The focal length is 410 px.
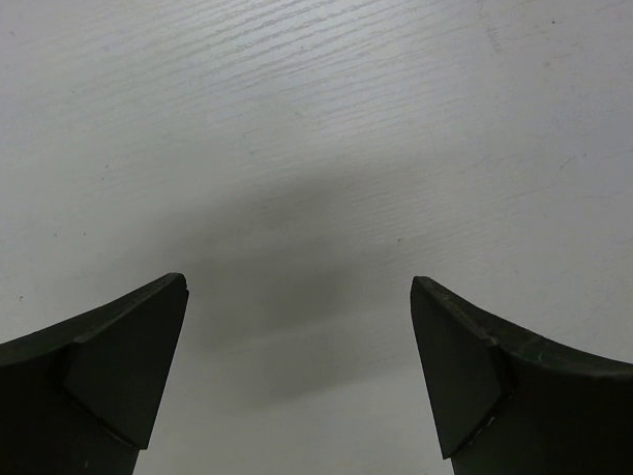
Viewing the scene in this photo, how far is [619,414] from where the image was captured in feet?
0.165

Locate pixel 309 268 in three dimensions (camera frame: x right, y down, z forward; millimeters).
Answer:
(-4, 17, 228)

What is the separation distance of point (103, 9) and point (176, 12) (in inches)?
1.29

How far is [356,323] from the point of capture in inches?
9.48

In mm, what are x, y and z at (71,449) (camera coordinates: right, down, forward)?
(-50, 43, 81)

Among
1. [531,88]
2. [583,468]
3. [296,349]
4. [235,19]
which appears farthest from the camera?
[296,349]

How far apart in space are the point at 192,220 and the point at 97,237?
0.052 metres

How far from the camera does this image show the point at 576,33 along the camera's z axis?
0.205 metres

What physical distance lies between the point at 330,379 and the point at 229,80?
0.180 m

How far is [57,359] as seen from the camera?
0.076 meters

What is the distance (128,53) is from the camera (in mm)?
190

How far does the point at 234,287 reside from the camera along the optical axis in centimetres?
22.8

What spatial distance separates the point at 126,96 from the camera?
19.5 cm

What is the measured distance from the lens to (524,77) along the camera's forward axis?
0.208 metres

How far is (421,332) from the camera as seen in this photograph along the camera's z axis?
13.6cm

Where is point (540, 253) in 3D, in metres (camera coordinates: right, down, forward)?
(0.131, 0.009, 0.238)

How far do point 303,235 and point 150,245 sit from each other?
0.271 feet

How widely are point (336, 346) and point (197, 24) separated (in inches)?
7.37

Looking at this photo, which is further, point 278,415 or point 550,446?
point 278,415

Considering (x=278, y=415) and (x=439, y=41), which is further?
(x=278, y=415)

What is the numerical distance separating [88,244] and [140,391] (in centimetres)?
13.2

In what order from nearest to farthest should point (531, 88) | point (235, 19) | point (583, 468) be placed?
point (583, 468)
point (235, 19)
point (531, 88)

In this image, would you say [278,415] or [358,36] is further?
[278,415]
